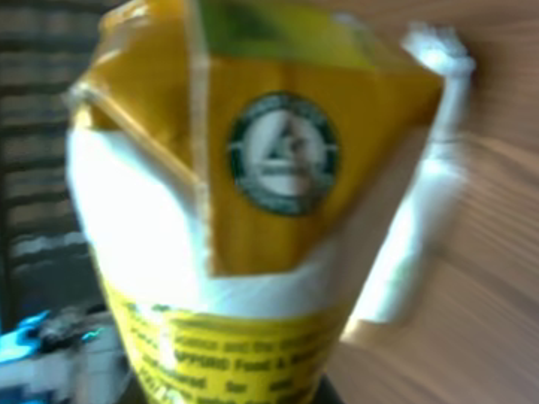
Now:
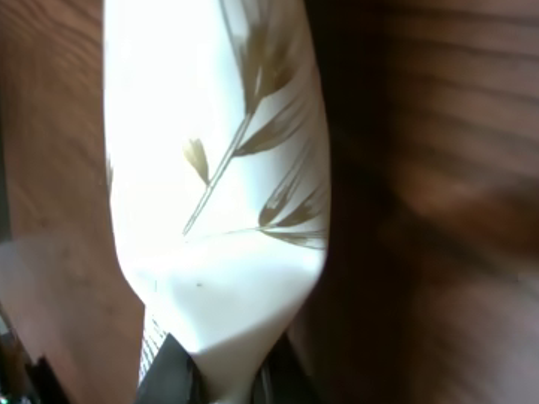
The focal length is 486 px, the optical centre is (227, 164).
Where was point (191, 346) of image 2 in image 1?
moved
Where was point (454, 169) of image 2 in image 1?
out of view
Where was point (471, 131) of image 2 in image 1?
out of view
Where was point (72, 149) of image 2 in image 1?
hidden
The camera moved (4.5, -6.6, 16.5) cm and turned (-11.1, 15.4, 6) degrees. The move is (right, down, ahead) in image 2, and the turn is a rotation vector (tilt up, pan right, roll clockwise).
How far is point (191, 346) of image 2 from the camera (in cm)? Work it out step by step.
Match in image 1: it moved, so can't triangulate
Depth ≈ 7.7 cm
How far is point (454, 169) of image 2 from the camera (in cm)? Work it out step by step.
Match in image 1: out of view, so can't triangulate
Depth ≈ 9.6 cm
